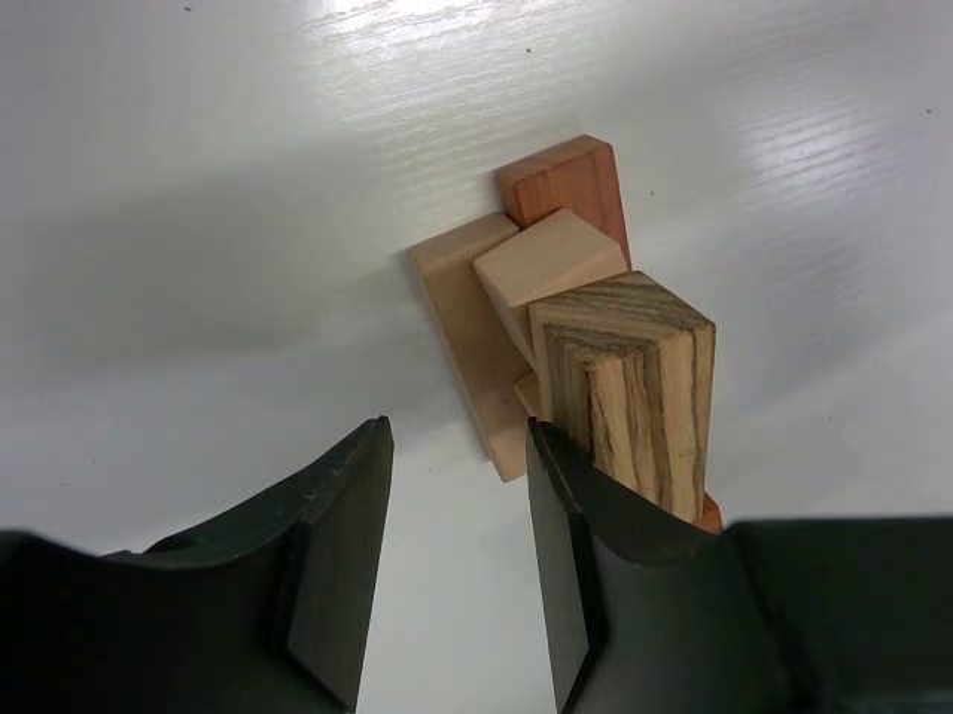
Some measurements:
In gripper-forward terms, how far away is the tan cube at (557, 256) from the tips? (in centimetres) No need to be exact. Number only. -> 3
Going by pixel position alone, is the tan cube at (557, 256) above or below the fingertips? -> above
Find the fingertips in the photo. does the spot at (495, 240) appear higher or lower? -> higher
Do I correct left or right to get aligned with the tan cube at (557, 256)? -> right
